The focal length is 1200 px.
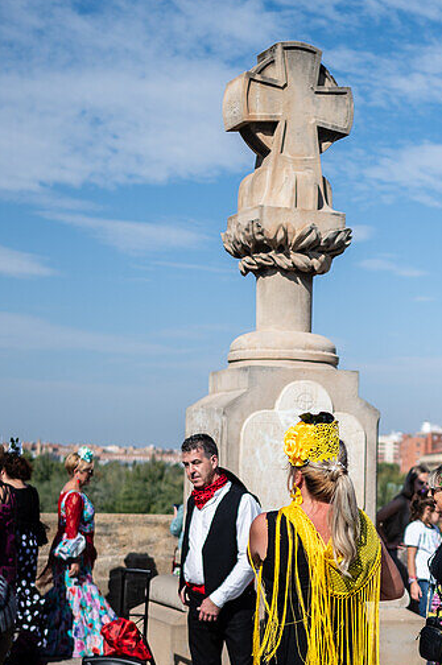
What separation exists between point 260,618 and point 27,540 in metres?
4.96

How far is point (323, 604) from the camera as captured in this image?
4.66m

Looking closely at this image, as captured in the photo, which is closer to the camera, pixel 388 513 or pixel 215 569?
pixel 215 569

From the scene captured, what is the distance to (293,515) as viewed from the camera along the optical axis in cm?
472

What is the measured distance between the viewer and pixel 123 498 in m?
22.4

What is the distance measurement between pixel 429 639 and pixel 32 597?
434 centimetres

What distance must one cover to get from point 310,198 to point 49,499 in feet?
46.2

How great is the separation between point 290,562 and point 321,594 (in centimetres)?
17

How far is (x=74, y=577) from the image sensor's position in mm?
9621

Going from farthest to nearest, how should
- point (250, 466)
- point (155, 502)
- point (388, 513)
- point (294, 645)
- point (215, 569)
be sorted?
point (155, 502) > point (388, 513) > point (250, 466) > point (215, 569) > point (294, 645)

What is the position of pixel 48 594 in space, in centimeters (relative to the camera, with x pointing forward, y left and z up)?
(971, 141, -213)

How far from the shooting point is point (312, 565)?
4.67 meters

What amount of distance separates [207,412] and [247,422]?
36 centimetres

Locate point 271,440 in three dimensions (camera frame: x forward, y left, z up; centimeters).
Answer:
(915, -38, -82)

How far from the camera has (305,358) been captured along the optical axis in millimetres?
9604

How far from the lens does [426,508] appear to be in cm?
1041

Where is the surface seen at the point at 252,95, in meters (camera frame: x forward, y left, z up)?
(10.01, -0.27, 1.93)

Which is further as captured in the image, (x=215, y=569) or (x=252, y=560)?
(x=215, y=569)

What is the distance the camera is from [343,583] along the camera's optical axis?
15.5 ft

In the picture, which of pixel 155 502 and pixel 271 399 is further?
pixel 155 502

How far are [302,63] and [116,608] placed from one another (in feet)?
15.8

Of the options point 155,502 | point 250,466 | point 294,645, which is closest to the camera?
point 294,645

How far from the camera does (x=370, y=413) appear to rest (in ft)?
31.7
